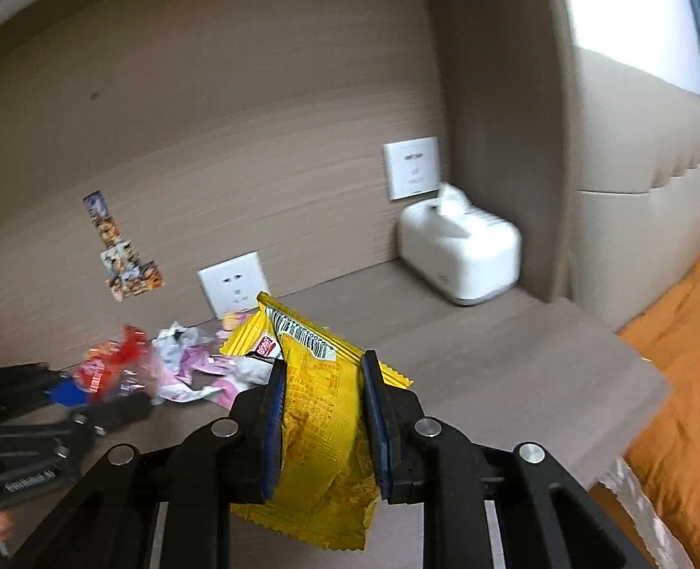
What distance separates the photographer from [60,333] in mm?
402

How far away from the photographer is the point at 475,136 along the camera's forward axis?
43.1 centimetres

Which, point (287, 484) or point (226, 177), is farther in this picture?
point (226, 177)

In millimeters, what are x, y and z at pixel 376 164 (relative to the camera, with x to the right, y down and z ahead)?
(41, -173, 477)

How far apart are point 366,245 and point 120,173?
37.6 centimetres

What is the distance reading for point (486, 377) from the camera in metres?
0.329

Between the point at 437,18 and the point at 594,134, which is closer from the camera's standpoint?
the point at 437,18

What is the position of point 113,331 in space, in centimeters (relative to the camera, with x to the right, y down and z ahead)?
(-36.7, 7.5, 44.1)

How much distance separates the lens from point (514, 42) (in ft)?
0.941

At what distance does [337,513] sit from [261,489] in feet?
0.126

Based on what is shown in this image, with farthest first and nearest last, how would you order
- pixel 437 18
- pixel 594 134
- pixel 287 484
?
pixel 594 134 → pixel 437 18 → pixel 287 484

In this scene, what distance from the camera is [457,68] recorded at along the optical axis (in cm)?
39.8

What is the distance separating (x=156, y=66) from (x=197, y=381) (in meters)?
0.398

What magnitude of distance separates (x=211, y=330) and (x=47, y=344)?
30.9 cm

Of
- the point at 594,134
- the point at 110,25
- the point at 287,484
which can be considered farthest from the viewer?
the point at 594,134

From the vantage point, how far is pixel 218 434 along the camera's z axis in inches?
2.74

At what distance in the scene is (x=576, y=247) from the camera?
531 mm

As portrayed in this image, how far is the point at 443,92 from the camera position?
452mm

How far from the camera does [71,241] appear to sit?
359mm

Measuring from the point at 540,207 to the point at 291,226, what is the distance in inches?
13.21

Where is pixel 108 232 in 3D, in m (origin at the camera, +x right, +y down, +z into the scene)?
(-0.325, -0.071, 0.378)

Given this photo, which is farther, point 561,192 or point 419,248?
point 419,248
